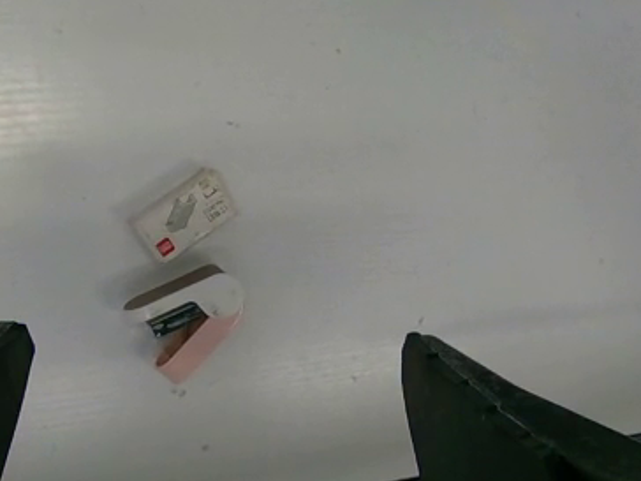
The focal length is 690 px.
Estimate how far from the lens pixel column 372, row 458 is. It's about 46 centimeters away.
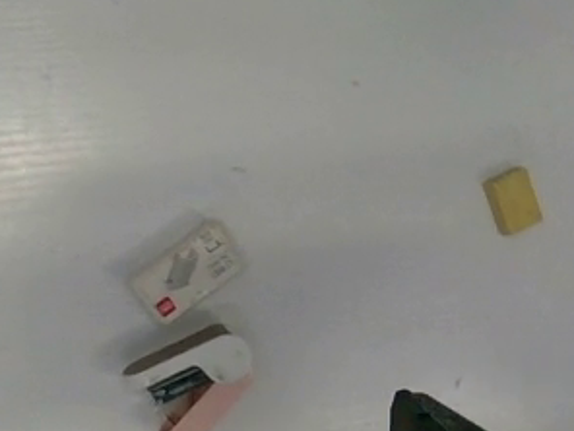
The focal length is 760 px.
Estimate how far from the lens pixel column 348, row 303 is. It's about 42 centimeters away.
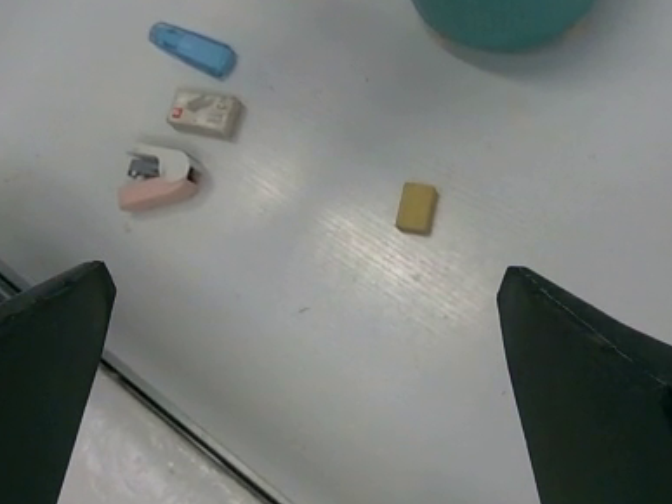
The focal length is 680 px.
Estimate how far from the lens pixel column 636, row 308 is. It's about 43 centimeters away.
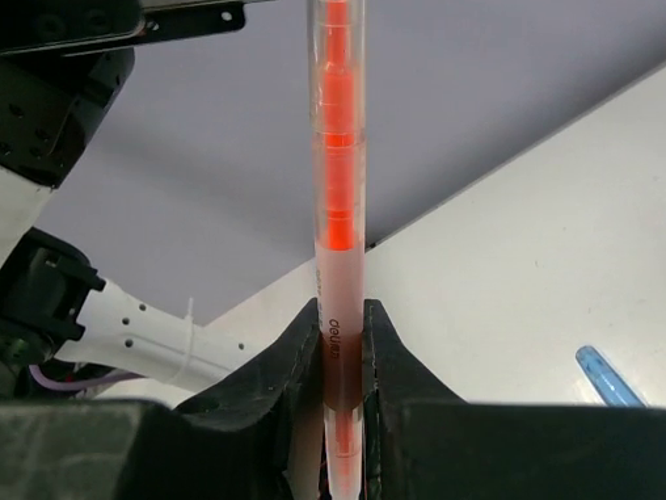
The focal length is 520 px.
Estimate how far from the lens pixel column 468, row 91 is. It's about 69 centimeters away.
